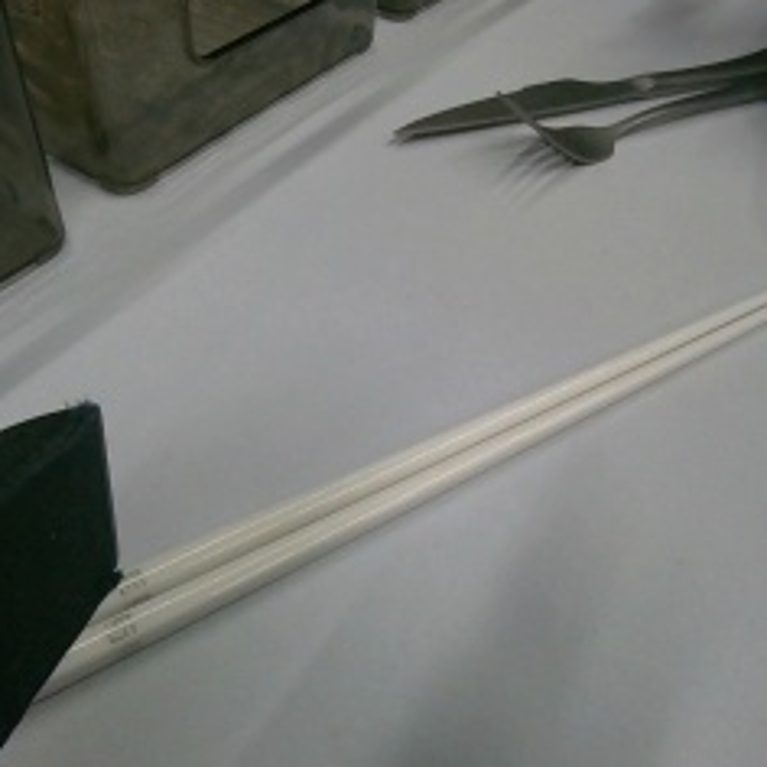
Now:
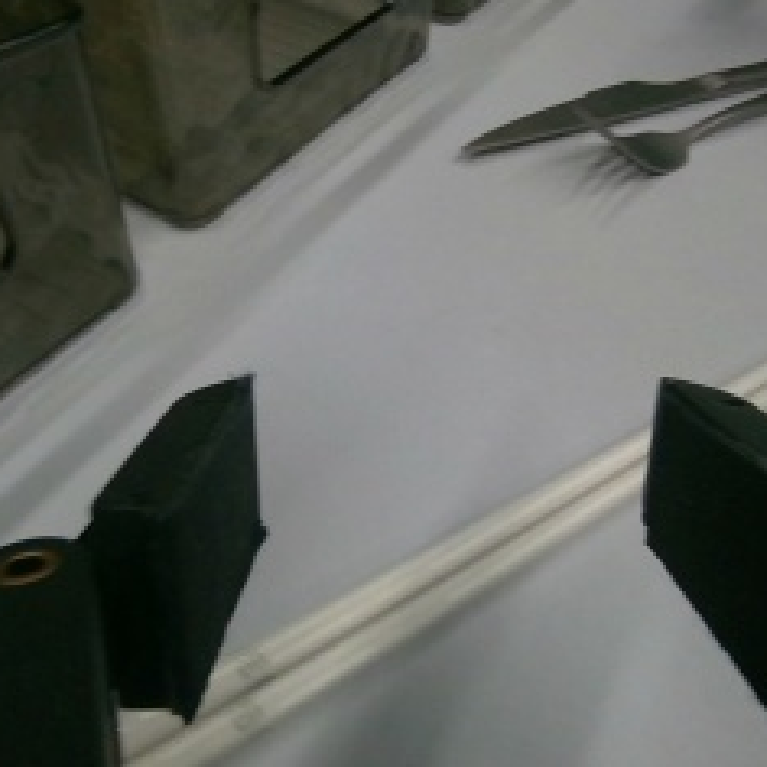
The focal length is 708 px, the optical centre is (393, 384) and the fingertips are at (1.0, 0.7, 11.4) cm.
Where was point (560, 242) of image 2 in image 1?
[482, 221]
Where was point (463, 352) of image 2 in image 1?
[377, 316]
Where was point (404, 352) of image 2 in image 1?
[321, 314]
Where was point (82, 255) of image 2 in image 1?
[8, 209]
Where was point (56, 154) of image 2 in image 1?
out of view
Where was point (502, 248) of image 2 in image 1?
[425, 225]
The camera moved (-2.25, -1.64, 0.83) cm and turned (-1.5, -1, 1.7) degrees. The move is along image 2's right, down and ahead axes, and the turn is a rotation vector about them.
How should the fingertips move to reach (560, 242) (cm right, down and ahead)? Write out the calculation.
Match in image 1: (482, 221)
Lens distortion: small
Without the rotation = (482, 221) rotated by (1.5, 1, -1.7) degrees = (490, 198)
Parallax in x = 490 - 560 = -70 px
Pixels from centre = 490 - 393 = 97 px
Depth = (focal length * move right - pixels from centre * move ahead) / parallax = (708 * (-2.25) - 97 * 0.83) / (-70) = (-1593 - 80.51) / (-70) = -1673.51 / (-70) = 23.9 cm
Right of the camera = (x - centre x) * depth / focal length = (560 - 393) * 23.9 / 708 = 5.6 cm
Down from the camera = (y - centre y) * depth / focal length = (242 - 384) * 23.9 / 708 = -4.8 cm
Offset = (right, down, depth) - fingertips = (5.6, -4.8, 23.9) - (1.0, 0.7, 11.4) = (4.6, -5.5, 12.5) cm
Would the fingertips close on that exact spot? no
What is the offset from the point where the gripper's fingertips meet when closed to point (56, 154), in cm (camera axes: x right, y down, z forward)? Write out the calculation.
Match in image 1: out of view, so can't triangulate
Estimated depth: about 15.8 cm
Right of the camera = (x - centre x) * depth / focal length = (56 - 393) * 15.8 / 708 = -7.5 cm
Down from the camera = (y - centre y) * depth / focal length = (154 - 384) * 15.8 / 708 = -5.1 cm
Offset = (right, down, depth) - fingertips = (-7.5, -5.1, 15.8) - (1.0, 0.7, 11.4) = (-8.5, -5.8, 4.4) cm
Would the fingertips close on that exact spot? no
